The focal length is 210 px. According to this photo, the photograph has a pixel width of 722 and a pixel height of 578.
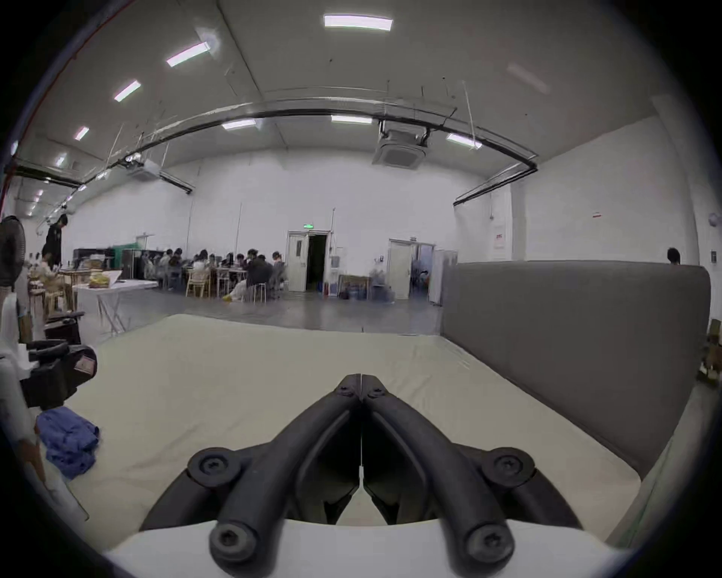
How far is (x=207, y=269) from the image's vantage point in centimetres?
448.9

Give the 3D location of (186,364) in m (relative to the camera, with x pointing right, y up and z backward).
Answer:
(-0.692, -0.297, -0.630)

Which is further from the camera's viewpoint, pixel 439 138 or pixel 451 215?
pixel 451 215

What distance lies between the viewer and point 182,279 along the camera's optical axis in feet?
14.678

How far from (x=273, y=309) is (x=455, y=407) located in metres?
4.241

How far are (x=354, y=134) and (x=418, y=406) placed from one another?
24.624ft

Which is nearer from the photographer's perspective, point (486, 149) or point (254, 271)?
point (254, 271)

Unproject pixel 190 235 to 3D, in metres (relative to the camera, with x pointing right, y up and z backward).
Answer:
(-6.755, 2.153, -6.541)

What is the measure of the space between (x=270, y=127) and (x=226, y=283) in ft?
15.622

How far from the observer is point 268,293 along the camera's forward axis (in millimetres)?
5303

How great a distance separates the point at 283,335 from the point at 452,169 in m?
8.918

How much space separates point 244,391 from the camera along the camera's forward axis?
570mm

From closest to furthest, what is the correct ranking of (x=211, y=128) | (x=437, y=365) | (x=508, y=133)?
(x=437, y=365) < (x=508, y=133) < (x=211, y=128)

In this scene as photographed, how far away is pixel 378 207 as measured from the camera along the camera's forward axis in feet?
23.593

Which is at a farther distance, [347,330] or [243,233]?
[243,233]

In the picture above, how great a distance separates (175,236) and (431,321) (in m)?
9.770

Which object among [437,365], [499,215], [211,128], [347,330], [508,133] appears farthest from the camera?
[499,215]

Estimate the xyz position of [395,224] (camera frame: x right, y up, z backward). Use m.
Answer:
(1.236, 2.288, -7.309)

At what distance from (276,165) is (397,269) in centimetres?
595.3

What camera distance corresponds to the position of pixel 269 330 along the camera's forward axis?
1247 mm

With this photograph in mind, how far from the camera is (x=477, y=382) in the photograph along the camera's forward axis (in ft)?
2.378

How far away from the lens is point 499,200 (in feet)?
22.326

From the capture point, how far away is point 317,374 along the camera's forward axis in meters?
0.767
